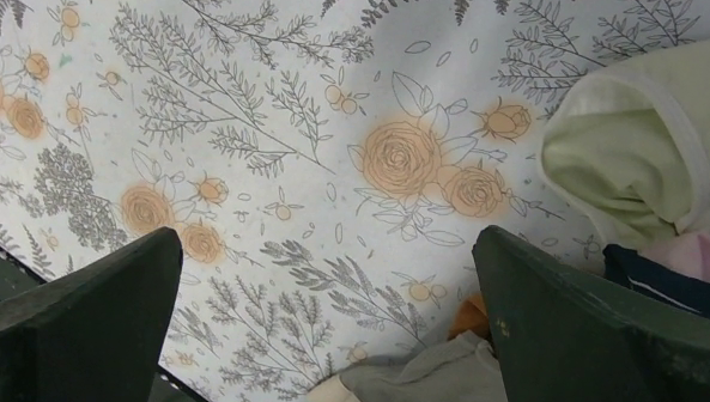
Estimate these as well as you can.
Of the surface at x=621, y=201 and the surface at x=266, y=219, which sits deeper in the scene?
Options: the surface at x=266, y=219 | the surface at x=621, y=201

the surface at x=266, y=219

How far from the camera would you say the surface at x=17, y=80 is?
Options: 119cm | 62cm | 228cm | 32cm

32cm

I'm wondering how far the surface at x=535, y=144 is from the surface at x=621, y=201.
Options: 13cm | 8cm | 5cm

5cm

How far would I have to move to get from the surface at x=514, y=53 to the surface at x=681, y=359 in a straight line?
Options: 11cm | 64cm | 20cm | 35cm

20cm

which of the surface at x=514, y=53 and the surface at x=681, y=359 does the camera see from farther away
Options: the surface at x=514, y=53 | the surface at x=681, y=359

the surface at x=514, y=53

